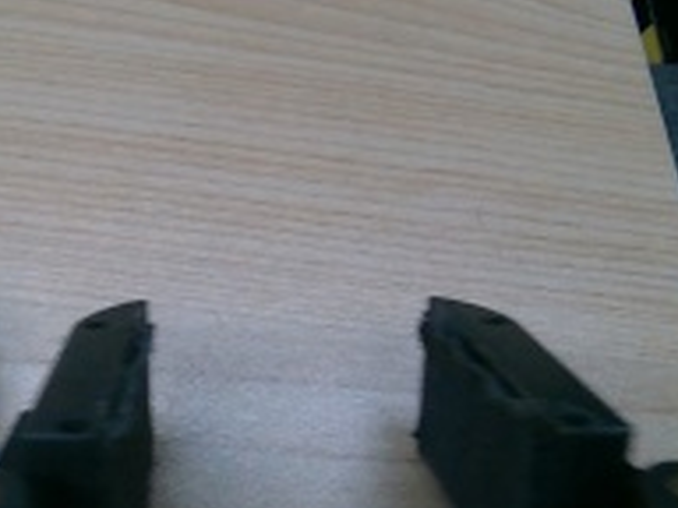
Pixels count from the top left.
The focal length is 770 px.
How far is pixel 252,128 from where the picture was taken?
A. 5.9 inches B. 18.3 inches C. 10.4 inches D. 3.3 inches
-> A. 5.9 inches
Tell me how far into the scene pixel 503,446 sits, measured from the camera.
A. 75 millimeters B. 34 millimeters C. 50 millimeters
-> A. 75 millimeters
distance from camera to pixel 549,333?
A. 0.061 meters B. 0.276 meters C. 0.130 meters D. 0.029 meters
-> C. 0.130 meters
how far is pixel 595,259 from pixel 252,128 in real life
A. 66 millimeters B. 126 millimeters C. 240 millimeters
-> A. 66 millimeters
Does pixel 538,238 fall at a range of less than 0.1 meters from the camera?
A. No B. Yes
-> A. No
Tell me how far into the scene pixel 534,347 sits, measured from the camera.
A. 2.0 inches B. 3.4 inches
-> B. 3.4 inches
